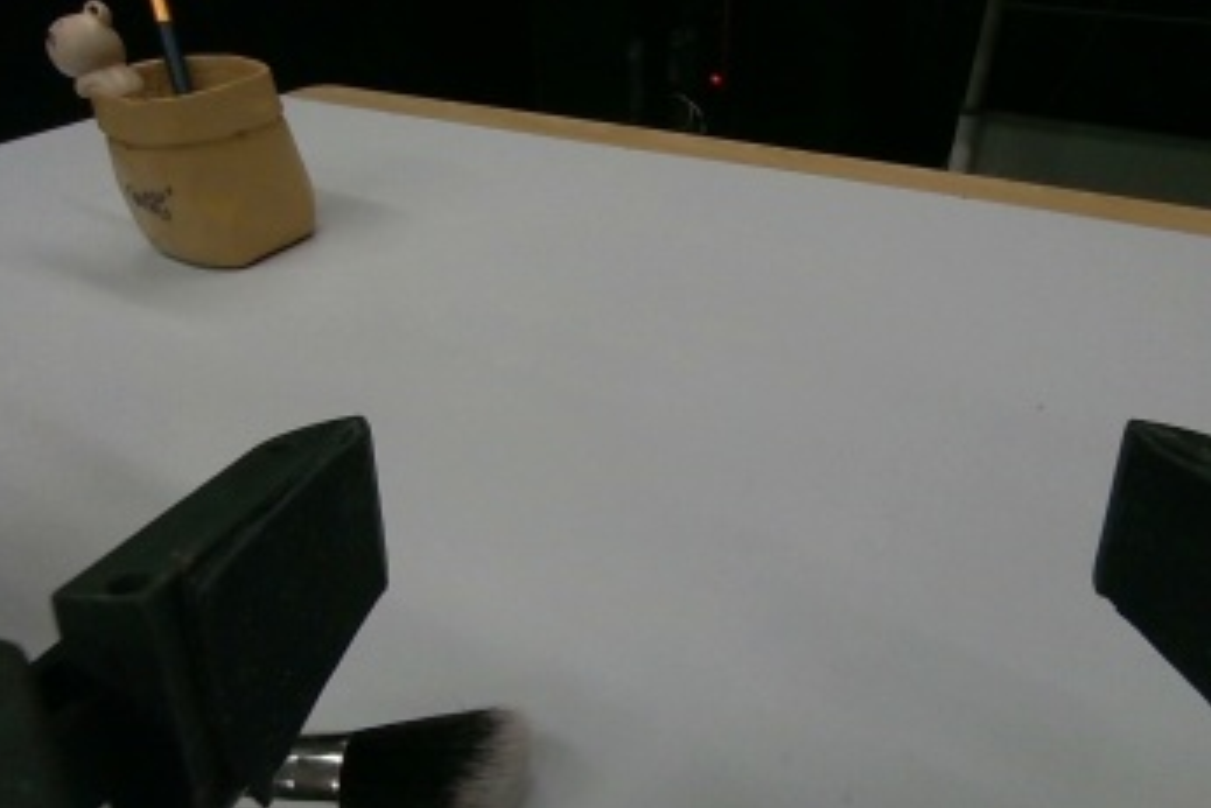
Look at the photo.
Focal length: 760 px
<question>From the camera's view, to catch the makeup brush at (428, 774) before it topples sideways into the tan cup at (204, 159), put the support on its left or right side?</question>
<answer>left</answer>
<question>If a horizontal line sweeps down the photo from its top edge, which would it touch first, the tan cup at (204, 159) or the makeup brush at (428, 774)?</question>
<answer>the tan cup</answer>
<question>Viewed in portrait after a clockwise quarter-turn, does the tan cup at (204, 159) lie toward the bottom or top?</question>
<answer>top</answer>
